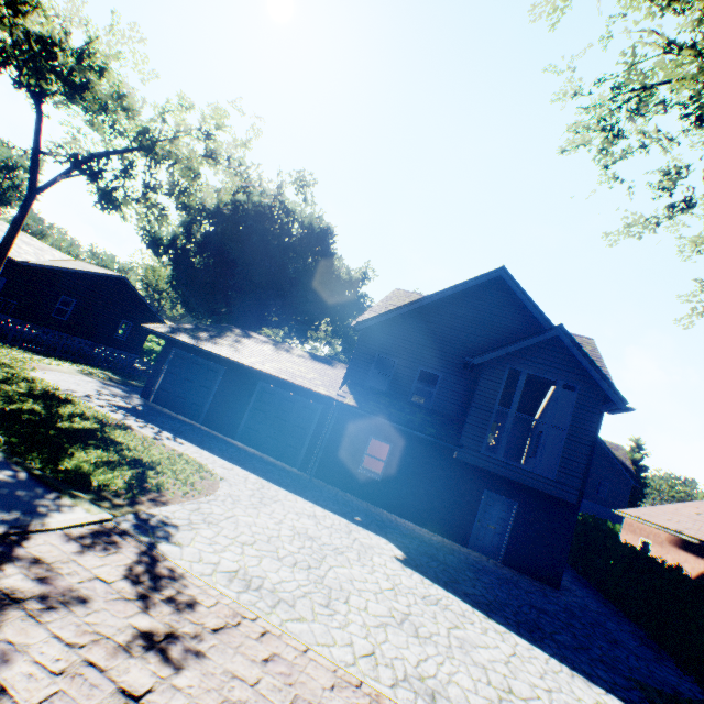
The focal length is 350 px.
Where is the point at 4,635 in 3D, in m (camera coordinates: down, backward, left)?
(2.68, -3.33, 3.29)

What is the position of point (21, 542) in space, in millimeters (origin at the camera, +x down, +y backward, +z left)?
(2493, -4598, 4317)

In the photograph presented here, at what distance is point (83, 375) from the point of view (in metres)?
18.2

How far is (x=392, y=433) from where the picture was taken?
1496 centimetres

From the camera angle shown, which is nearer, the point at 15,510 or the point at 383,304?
the point at 15,510

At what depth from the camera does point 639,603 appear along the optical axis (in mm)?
11625

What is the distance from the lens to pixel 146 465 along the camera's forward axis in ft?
29.5

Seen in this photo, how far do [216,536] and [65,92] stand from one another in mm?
23907

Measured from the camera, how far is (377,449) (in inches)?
971

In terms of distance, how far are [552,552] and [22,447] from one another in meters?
15.9

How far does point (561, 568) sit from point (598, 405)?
592cm

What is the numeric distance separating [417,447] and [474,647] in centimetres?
829

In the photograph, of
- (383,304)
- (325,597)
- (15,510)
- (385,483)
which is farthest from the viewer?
(383,304)

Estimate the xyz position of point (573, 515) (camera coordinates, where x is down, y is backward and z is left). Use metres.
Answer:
(5.93, -12.79, -8.05)

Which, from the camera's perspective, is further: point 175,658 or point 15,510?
point 15,510

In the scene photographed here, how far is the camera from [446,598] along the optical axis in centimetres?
806

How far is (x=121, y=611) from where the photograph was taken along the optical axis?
4.11 m

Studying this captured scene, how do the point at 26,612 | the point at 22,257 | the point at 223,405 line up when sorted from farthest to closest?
the point at 22,257 > the point at 223,405 > the point at 26,612

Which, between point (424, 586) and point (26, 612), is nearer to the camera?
point (26, 612)

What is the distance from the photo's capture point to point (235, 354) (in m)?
17.0

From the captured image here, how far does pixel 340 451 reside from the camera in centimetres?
1527

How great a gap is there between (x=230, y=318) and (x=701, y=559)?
43.7 meters

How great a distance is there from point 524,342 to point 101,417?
592 inches
